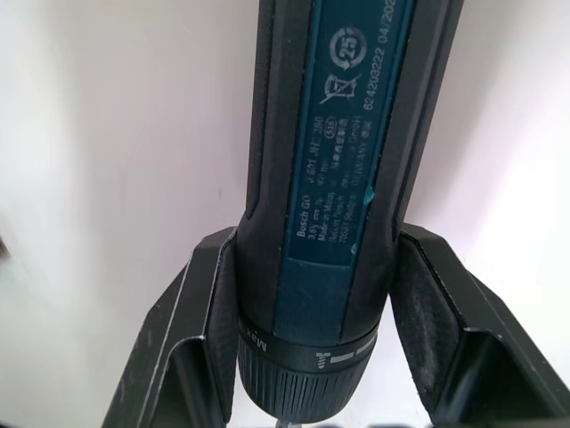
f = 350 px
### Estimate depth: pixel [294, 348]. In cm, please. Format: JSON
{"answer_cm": 8.1}

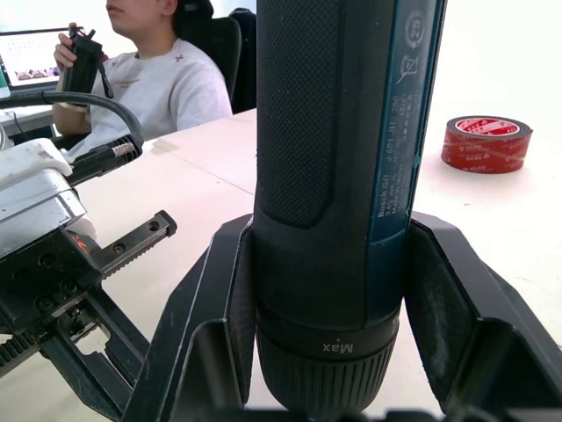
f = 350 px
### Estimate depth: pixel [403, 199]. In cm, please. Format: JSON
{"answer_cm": 7.0}

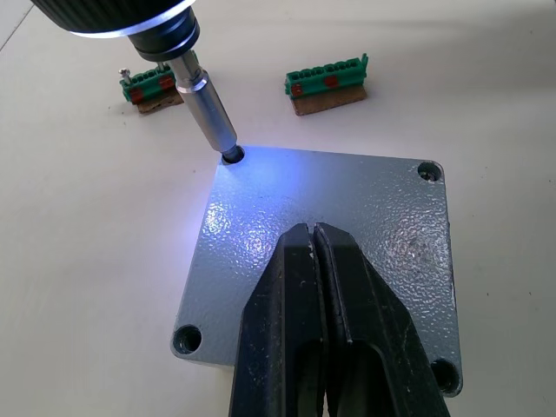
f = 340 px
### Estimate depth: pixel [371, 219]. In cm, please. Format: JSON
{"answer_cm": 10.2}

